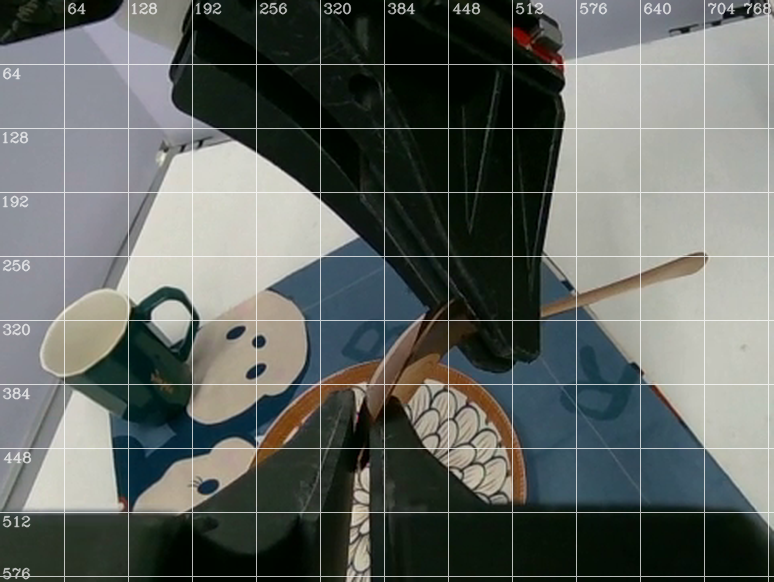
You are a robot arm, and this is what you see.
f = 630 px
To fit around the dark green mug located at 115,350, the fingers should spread 117 millimeters.
